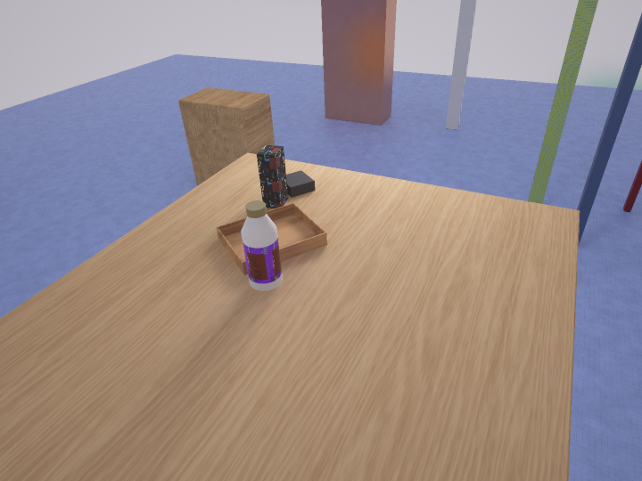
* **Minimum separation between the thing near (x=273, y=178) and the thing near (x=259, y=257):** 20.2 cm
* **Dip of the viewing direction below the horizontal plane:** 34°
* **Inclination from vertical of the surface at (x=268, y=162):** 0°
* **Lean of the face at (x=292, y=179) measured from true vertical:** 90°
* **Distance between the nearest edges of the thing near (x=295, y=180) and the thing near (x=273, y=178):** 0.7 cm
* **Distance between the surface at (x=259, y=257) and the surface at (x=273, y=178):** 26.0 cm
